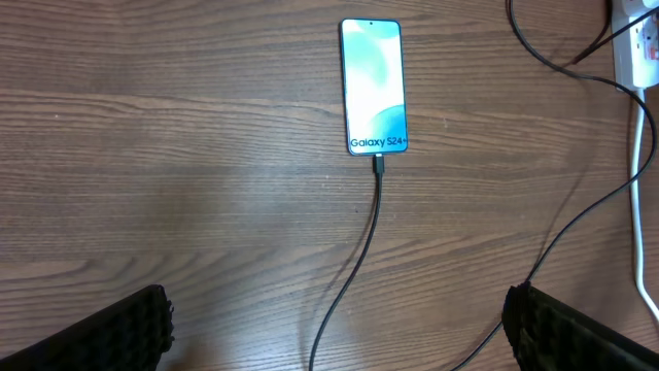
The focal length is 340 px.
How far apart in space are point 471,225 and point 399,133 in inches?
6.30

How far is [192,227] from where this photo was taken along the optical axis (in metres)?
0.350

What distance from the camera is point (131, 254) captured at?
0.336m

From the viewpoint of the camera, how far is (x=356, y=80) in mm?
388

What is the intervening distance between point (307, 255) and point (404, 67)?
0.255 meters

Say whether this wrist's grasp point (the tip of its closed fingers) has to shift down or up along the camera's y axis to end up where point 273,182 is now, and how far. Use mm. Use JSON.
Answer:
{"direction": "up", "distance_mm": 37}

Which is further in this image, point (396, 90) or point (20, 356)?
point (396, 90)

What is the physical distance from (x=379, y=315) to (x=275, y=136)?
0.249 meters

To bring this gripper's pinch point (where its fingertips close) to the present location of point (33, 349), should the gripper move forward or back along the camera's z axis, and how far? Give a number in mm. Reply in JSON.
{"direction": "back", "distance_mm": 35}

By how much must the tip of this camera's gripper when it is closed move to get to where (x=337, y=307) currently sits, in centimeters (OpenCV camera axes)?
(0.9, 11.0, 30.0)

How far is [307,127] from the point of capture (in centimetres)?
38.1

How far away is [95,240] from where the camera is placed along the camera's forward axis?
32.7cm

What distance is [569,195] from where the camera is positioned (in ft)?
1.596

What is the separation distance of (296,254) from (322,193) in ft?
0.247

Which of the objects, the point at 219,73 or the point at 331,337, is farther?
the point at 331,337

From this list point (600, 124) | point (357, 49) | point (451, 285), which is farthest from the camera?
point (600, 124)

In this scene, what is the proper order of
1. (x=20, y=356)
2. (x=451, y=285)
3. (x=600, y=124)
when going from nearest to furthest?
(x=20, y=356) < (x=451, y=285) < (x=600, y=124)

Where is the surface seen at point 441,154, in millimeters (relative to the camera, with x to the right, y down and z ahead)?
(142, -41, 428)

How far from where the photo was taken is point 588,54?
489mm

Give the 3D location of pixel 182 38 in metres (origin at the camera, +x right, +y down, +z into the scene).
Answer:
(-0.153, -0.153, 0.345)

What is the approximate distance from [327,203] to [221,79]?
178 mm

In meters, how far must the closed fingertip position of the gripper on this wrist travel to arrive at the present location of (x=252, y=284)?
0.295

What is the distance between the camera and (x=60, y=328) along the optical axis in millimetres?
321

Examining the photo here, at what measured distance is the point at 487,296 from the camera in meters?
0.451

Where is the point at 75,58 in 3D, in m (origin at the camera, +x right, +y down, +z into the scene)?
(-0.246, -0.123, 0.320)

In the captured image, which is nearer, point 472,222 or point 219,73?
point 219,73

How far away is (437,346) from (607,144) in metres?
0.398
